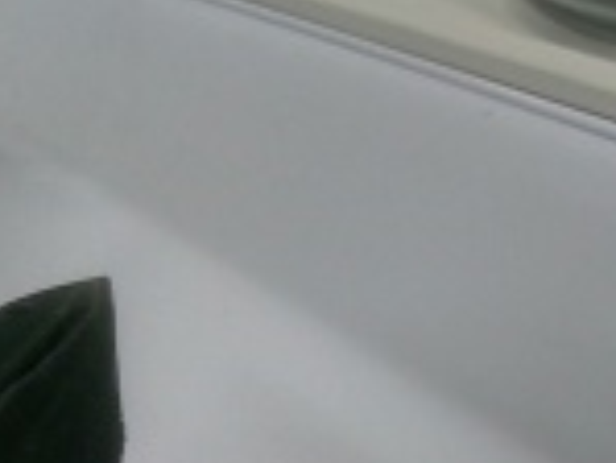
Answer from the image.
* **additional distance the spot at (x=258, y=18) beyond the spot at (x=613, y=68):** 9.1 centimetres
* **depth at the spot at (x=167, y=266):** 24.0 centimetres
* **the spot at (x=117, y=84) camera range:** 31.1 centimetres
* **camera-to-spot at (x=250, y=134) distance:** 27.2 centimetres
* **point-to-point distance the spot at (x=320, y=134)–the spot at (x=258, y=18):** 7.3 centimetres
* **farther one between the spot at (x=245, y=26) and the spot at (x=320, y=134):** the spot at (x=245, y=26)
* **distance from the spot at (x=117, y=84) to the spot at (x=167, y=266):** 9.6 centimetres
